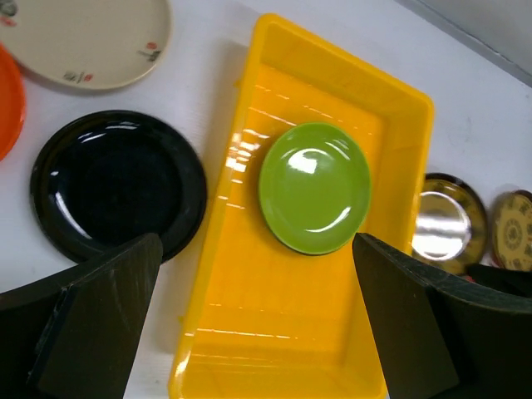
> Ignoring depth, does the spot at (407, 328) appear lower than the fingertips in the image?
yes
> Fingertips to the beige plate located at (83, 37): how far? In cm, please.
27.7 centimetres
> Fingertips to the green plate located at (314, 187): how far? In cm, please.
24.5 centimetres
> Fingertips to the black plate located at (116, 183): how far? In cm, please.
20.8 centimetres
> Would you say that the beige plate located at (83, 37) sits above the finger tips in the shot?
yes
